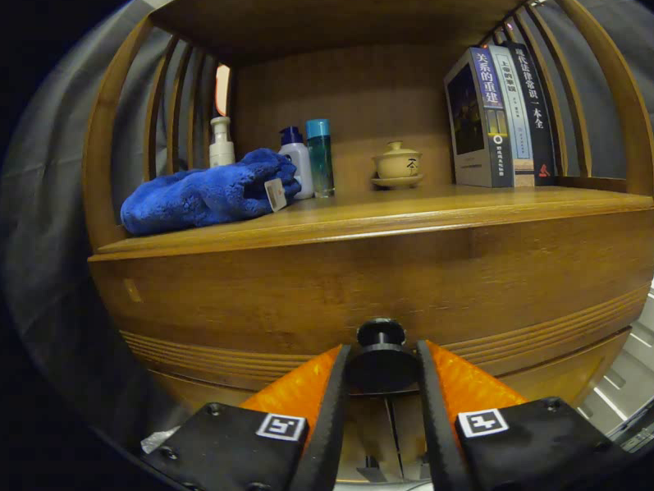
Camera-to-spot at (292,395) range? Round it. Close to 0.10m.
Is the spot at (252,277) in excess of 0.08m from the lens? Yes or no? Yes
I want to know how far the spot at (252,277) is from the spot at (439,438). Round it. The distance is about 0.15m.
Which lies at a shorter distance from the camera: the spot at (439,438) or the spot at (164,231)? The spot at (439,438) is the nearer one.
